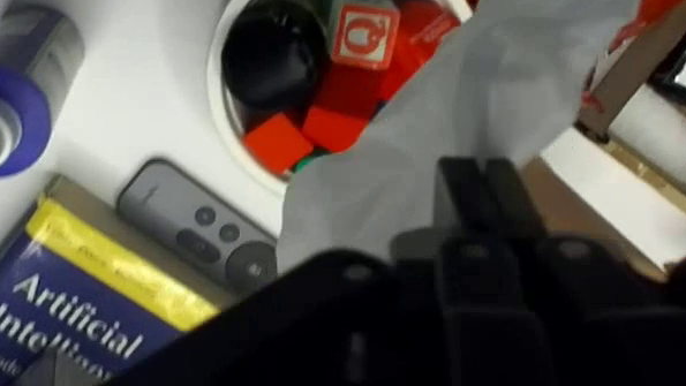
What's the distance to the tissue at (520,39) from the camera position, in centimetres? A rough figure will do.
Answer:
18 cm
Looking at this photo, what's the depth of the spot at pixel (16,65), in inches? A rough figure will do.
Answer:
14 in
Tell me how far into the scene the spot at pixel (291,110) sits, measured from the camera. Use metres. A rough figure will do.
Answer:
0.46 m
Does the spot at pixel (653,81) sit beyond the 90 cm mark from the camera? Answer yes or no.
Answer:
no
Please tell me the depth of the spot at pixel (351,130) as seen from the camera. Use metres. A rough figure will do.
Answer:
0.45 m
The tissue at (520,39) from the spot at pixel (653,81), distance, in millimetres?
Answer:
388 mm
